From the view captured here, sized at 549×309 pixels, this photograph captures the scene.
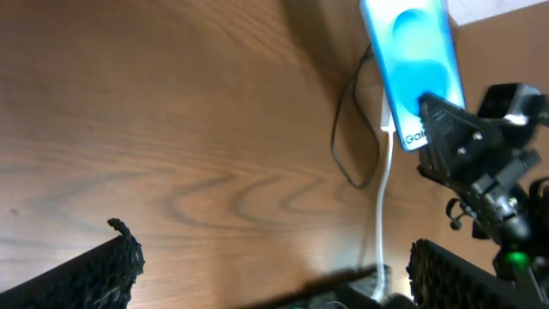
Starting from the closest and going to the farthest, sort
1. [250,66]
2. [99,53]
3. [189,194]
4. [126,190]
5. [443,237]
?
[99,53], [126,190], [189,194], [250,66], [443,237]

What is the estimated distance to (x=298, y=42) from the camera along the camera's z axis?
0.46 metres

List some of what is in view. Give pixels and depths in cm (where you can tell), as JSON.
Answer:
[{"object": "charger", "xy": [389, 116]}, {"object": "phone", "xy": [413, 64], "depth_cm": 26.3}]

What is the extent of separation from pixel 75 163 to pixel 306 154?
330 millimetres

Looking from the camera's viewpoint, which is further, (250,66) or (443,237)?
(443,237)

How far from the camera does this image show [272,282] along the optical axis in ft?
1.49

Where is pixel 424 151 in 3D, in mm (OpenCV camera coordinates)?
(154, -4, 290)

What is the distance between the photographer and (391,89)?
269 millimetres

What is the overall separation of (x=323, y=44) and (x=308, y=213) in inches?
11.95

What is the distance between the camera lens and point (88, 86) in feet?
0.90

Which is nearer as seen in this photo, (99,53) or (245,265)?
(99,53)

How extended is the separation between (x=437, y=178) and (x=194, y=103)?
291 millimetres

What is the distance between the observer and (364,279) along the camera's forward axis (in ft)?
2.05

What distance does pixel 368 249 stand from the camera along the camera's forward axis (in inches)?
25.26

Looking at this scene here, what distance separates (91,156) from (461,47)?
1077 mm

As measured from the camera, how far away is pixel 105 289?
8.1 cm

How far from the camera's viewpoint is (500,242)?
0.30 metres

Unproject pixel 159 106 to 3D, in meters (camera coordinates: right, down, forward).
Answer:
(-0.135, -0.056, 0.321)
